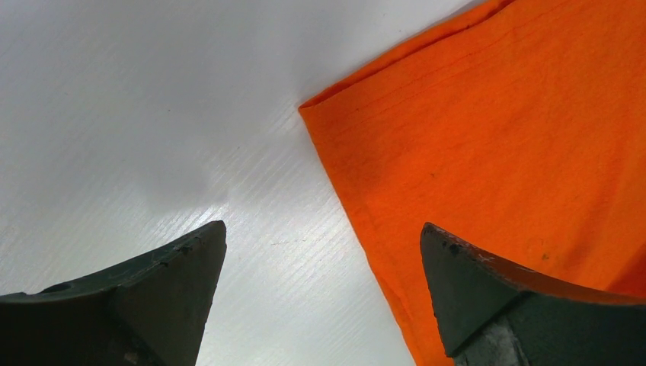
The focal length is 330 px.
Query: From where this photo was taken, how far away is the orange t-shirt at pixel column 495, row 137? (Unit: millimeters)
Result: Around 203 mm
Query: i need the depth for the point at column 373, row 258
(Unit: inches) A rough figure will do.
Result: Around 8 in
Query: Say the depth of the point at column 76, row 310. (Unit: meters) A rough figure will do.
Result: Around 0.06 m
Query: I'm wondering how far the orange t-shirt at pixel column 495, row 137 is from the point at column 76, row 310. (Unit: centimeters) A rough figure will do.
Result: Around 22 cm
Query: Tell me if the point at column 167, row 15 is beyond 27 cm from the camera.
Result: No
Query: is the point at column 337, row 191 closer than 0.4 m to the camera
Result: Yes
